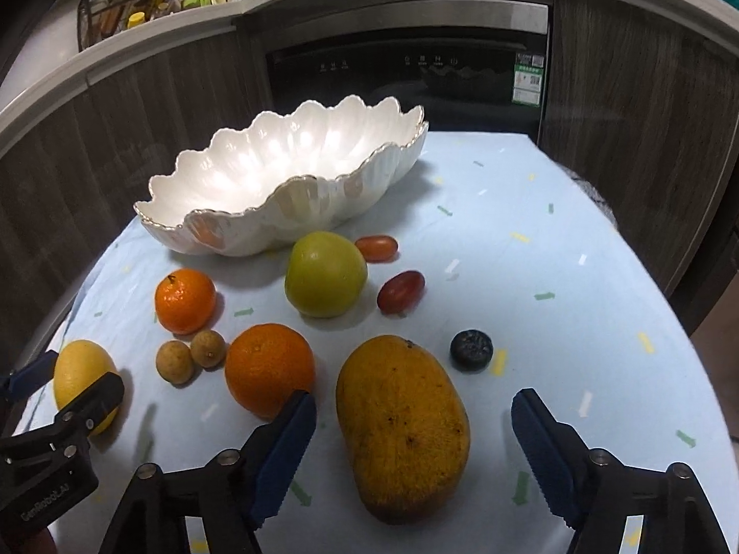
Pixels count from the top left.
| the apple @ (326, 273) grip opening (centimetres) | 4.5 |
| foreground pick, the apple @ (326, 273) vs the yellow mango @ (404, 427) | yellow mango |
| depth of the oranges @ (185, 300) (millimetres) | 160 |
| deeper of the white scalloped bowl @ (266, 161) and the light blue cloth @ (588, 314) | white scalloped bowl |
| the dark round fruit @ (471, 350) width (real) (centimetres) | 2.1 |
